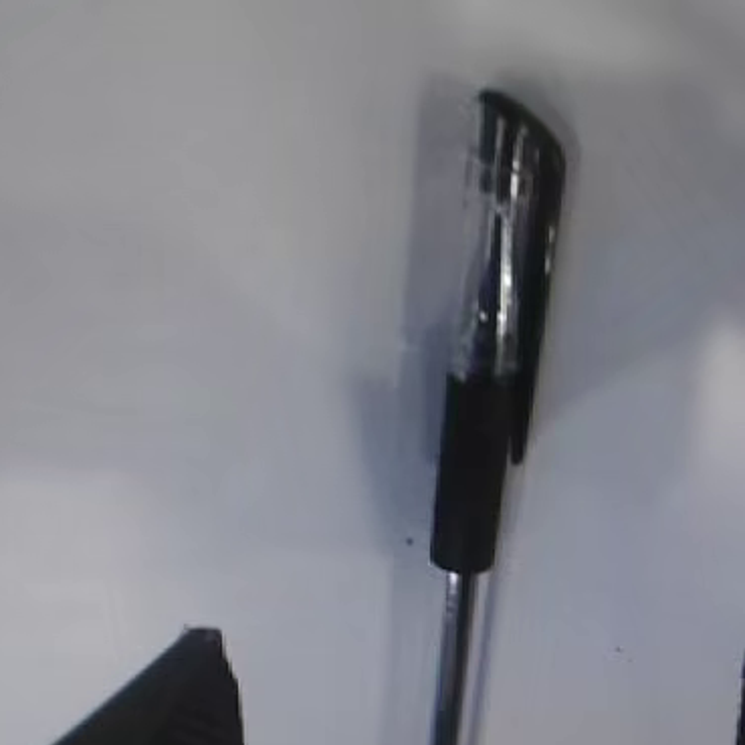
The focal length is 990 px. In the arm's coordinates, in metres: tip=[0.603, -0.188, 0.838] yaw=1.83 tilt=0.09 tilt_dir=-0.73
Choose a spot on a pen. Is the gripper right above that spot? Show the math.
Pen: at (519, 166)
Where the gripper would land: (496, 524)
Offset right in the image ≈ 0.002 m
Offset up in the image ≈ 0.051 m
Image right, in the arm's axes = (cos(yaw), sin(yaw)) = (cos(1.83), sin(1.83)) = (-0.256, 0.967)
Image up, in the arm's axes = (-sin(yaw), cos(yaw)) = (-0.967, -0.256)
Move = offset right × image right + offset up × image up = 0.002 × (-0.256, 0.967) + 0.051 × (-0.967, -0.256) = (-0.050, -0.011) m
Goal = tip + move = (0.603, -0.188) + (-0.050, -0.011) = (0.553, -0.199) m
Length of the move = √((-0.050)² + (-0.011)²) = 0.051 m
Lined up (within 0.02 m)? 0.051 ≥ 0.02, so no
